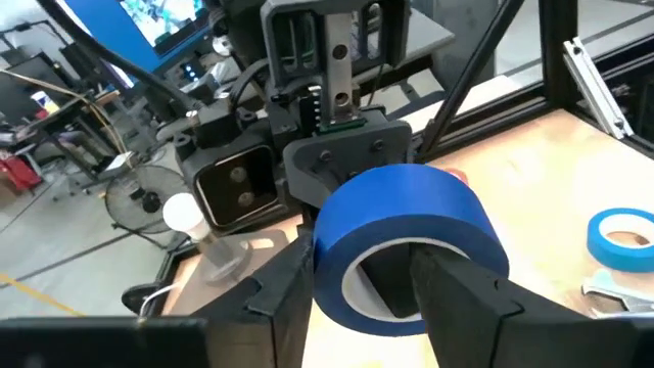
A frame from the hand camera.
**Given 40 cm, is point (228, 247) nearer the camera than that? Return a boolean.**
false

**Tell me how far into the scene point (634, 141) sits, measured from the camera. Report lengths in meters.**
0.415 m, roughly.

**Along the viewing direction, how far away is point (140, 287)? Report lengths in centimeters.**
About 55.9 cm.

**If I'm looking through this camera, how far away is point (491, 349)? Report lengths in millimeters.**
Its depth is about 61 mm.

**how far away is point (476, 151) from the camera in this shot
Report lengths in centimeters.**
It's about 52.5 cm away.

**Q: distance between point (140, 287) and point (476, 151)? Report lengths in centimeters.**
roughly 60.1 cm

